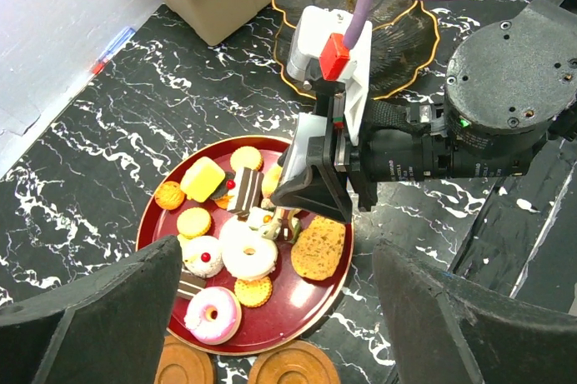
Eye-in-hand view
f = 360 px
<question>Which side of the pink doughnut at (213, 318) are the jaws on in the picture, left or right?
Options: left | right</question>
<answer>right</answer>
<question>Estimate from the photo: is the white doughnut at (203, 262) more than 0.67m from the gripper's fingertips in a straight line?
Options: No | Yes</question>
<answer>No</answer>
